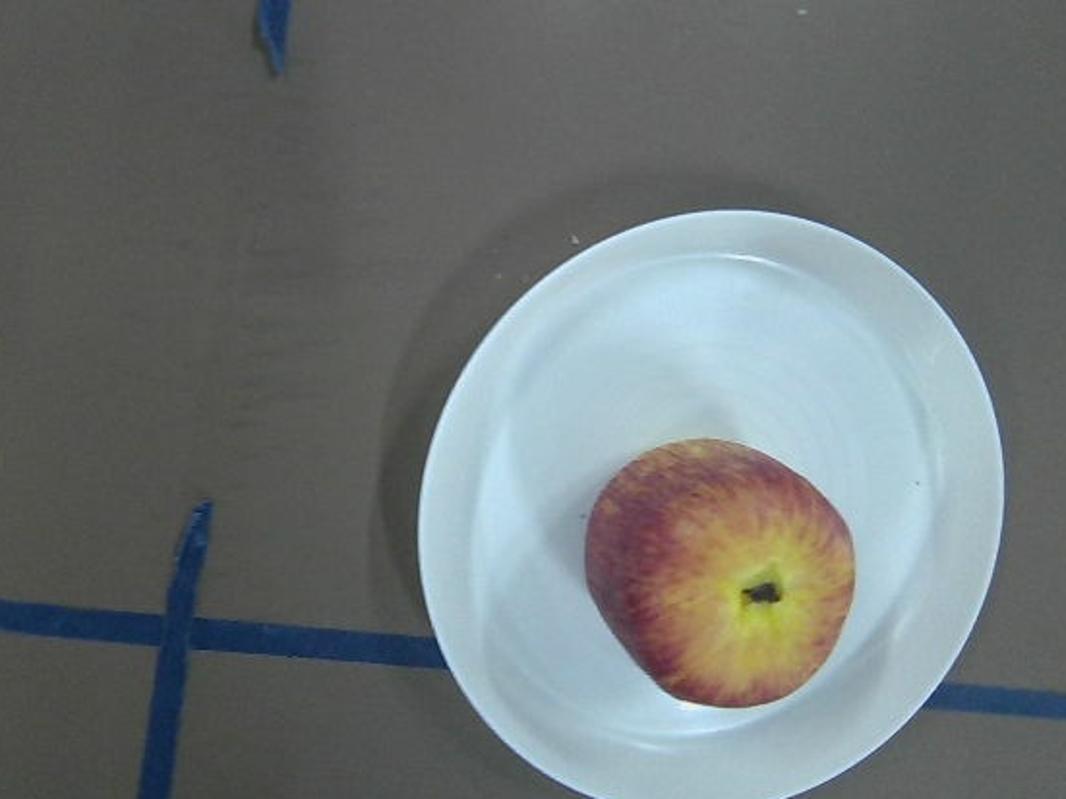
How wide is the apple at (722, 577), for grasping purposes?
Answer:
about 7.1 cm
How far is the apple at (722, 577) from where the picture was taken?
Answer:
about 21.9 cm
